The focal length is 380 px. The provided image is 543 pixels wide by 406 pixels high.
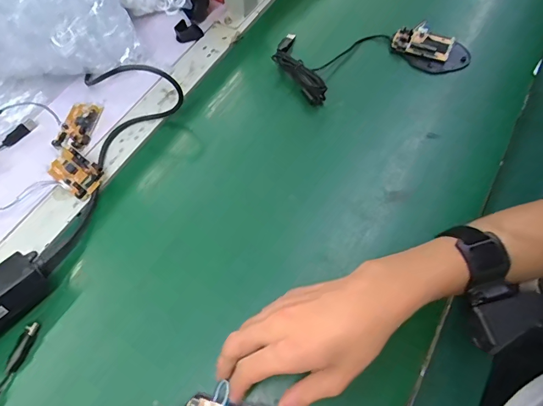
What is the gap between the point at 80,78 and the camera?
1.823 feet

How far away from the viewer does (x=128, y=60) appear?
538mm

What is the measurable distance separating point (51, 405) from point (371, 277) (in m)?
0.33

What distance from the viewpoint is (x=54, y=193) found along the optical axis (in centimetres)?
45.7

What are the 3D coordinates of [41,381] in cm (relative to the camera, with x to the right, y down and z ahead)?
(-22.7, 17.6, 38.0)

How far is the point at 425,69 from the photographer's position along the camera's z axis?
0.52m

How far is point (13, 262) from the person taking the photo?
39.9 centimetres

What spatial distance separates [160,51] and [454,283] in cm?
49.3

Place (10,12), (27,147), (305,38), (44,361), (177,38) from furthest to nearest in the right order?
(305,38), (177,38), (27,147), (10,12), (44,361)

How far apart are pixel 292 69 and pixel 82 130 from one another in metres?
0.29

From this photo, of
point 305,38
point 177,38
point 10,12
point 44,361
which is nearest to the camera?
point 44,361

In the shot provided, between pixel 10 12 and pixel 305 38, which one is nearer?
pixel 10 12

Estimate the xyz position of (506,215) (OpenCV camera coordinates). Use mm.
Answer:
(211, 12, 345)

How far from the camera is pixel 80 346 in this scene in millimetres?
407

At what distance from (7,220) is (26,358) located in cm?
16.5

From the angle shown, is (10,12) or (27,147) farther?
(27,147)

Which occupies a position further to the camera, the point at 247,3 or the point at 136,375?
the point at 247,3

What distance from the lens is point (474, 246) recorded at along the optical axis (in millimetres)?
313

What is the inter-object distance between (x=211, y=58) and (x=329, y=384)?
461 mm

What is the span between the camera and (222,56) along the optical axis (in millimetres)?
568

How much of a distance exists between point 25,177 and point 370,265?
0.42 meters

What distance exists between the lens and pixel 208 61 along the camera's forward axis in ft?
1.84

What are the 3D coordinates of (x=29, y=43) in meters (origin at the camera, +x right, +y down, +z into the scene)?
(-0.300, -0.198, 0.477)
